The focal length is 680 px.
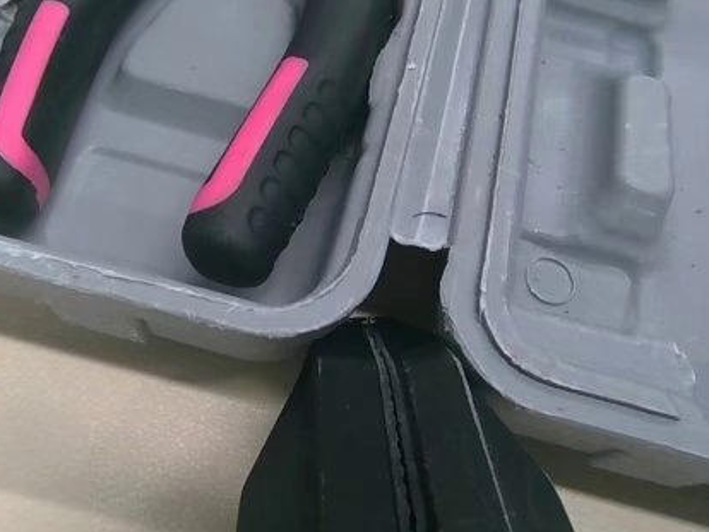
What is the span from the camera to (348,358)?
7.8 cm

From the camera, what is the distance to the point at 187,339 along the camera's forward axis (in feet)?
0.280

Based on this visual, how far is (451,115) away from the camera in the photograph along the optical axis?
0.090m

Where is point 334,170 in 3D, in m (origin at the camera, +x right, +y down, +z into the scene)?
(-0.003, -0.014, 0.102)

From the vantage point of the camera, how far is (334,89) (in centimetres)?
9.6

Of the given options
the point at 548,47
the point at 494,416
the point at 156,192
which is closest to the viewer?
the point at 494,416

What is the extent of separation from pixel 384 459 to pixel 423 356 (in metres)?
0.017

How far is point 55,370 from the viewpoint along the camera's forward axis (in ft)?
0.292

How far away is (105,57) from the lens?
10.4cm

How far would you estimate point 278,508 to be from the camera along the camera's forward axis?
61 millimetres

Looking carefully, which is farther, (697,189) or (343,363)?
(697,189)

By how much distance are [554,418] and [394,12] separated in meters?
0.064

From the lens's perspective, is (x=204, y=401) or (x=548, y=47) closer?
(x=204, y=401)

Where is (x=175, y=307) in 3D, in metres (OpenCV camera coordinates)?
(-0.021, 0.005, 0.078)

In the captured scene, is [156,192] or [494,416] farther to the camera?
[156,192]

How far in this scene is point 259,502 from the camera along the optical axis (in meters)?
0.064

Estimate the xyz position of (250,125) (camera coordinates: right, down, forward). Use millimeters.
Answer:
(-14, -19, 90)

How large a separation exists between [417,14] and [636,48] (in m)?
0.051

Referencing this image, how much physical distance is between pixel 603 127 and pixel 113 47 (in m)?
0.081

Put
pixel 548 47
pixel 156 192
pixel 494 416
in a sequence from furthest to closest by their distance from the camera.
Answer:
pixel 548 47 > pixel 156 192 > pixel 494 416

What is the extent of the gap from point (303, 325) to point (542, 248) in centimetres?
4.5

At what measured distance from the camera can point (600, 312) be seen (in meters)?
0.103
